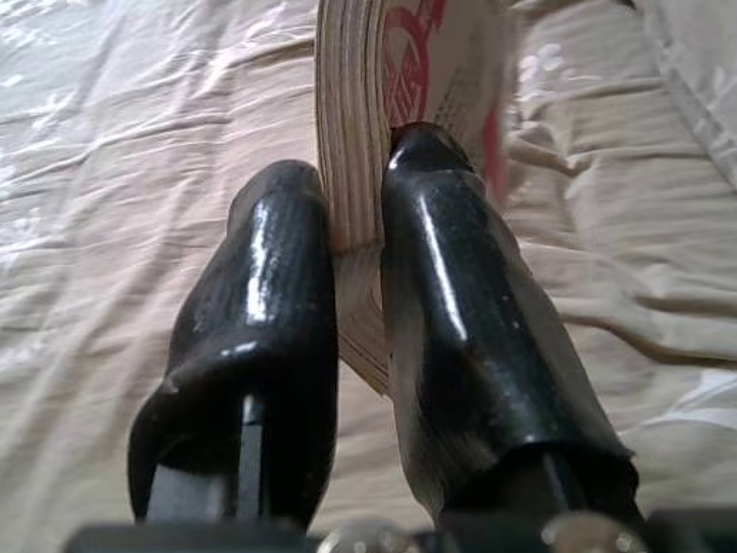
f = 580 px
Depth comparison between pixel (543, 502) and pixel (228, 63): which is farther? Pixel (228, 63).
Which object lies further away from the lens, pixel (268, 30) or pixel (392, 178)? Pixel (268, 30).
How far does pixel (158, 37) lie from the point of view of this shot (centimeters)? About 64.7 cm.
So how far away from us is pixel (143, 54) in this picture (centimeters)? About 63.4 cm.
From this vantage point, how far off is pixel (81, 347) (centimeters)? About 43.0 cm.
